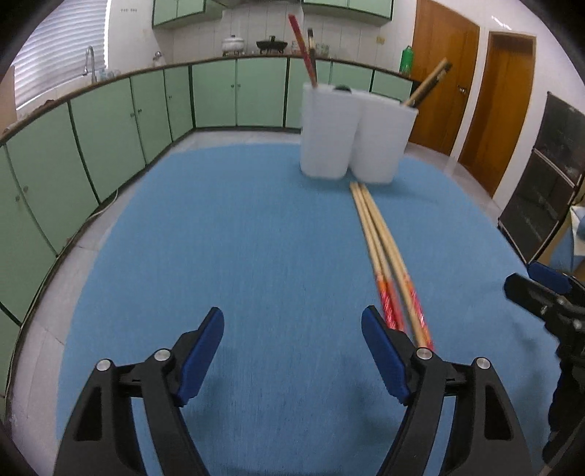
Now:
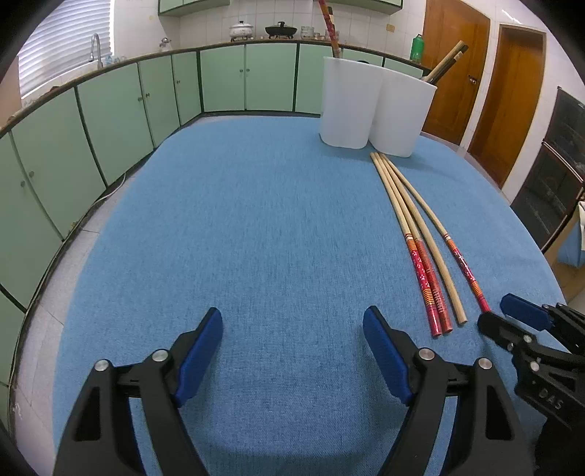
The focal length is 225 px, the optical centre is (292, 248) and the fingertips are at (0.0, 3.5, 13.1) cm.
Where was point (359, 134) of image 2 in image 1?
[338, 164]
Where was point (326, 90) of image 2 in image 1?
[305, 121]
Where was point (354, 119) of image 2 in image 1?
[332, 150]
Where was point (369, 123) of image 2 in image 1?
[348, 152]
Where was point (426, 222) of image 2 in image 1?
[399, 258]
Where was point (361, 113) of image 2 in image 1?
[340, 143]
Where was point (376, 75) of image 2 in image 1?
[355, 103]
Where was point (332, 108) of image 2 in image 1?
[310, 139]
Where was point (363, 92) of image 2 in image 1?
[342, 122]
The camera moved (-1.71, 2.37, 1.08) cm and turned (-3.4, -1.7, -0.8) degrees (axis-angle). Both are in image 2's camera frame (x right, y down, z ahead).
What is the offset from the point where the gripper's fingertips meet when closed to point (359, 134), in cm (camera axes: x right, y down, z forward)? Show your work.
Match in image 1: (338, 164)
Lens distortion: too large to triangulate
Depth ≈ 25.9 cm
Right of the camera ≈ 8.9 cm
Down from the camera ≈ -15.1 cm
From the fingertips = (right, down, depth) - fingertips = (8.9, -15.1, 25.9) - (0.0, 3.5, 13.1) = (8.9, -18.6, 12.8) cm
Between the fingers? no
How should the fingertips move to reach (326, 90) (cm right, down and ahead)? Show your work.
Match in image 1: (305, 121)
Lens distortion: too large to triangulate
Depth ≈ 22.3 cm
Right of the camera ≈ 4.2 cm
Down from the camera ≈ -19.4 cm
From the fingertips = (right, down, depth) - fingertips = (4.2, -19.4, 22.3) - (0.0, 3.5, 13.1) = (4.2, -22.9, 9.2) cm
Between the fingers? no
